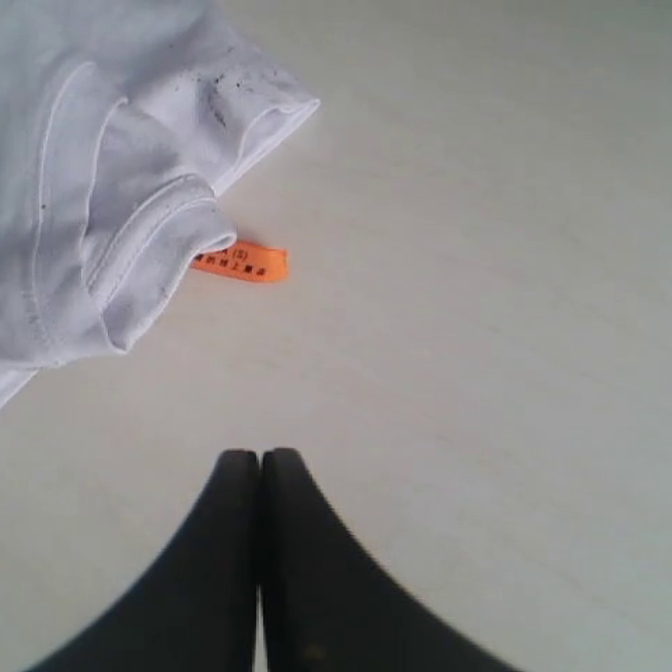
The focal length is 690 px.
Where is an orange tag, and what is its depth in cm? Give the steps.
Pixel: (251, 262)
Endpoints: (206, 253), (288, 269)
Apparent size = sqrt((288 - 206)^2 + (269 - 253)^2) = 84 px
Actual size: about 3.0 cm
Depth = focal length * actual size / apparent size = 690 * 3.0 / 84 = 24.6 cm
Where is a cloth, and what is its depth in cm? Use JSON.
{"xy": [21, 161], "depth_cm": 26.4}
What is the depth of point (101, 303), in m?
0.249
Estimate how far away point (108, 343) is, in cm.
24.6
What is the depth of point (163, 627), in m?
0.067
